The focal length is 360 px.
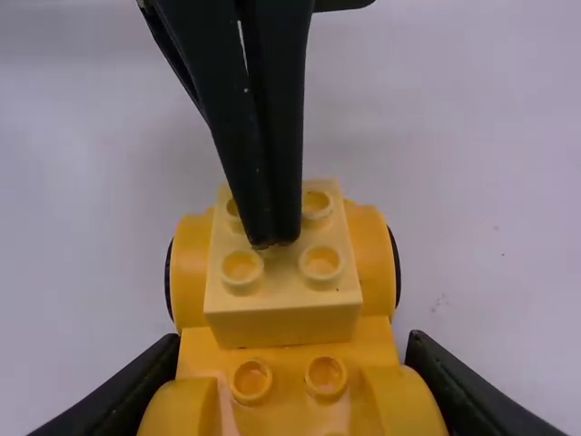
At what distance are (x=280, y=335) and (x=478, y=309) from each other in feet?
0.221

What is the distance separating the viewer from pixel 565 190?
0.142m

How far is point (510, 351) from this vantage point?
0.336 feet

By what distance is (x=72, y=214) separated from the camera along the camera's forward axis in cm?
14.1

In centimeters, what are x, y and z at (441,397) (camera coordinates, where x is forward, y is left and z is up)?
(7.2, -3.1, -3.6)

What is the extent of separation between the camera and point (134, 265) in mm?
125

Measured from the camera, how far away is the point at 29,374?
10.2 cm

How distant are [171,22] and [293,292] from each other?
5.5 cm

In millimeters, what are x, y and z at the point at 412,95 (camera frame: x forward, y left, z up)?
(188, -64, 67)

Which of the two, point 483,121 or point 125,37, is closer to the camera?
point 483,121

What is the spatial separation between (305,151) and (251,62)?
0.327 feet

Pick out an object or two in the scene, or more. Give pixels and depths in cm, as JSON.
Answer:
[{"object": "pale yellow block", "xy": [283, 322], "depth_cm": 7.9}]

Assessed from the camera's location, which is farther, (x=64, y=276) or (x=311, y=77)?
(x=311, y=77)

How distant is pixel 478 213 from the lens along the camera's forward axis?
13.6cm

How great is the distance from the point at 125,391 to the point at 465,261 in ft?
0.356

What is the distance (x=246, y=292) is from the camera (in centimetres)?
7.6

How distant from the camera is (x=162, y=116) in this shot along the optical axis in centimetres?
18.2

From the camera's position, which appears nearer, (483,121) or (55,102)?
(483,121)
